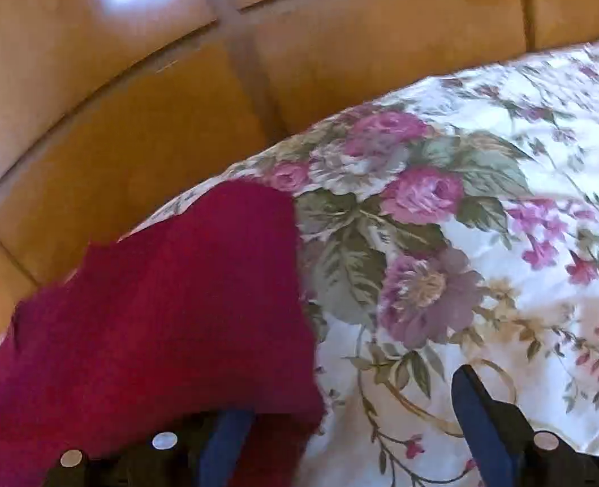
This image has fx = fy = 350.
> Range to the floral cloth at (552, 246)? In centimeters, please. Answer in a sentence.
That's 15.1 cm.
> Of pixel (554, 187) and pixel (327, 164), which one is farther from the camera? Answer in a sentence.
Pixel (327, 164) is the more distant one.
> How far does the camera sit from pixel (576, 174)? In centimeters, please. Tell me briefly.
Roughly 17.8 cm.
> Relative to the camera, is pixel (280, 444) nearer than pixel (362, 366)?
Yes.
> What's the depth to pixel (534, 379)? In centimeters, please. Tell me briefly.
Somewhere near 10.9 cm.
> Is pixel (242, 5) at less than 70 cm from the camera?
Yes.
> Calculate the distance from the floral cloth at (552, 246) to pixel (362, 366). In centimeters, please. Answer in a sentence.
It comes to 12.1 cm.
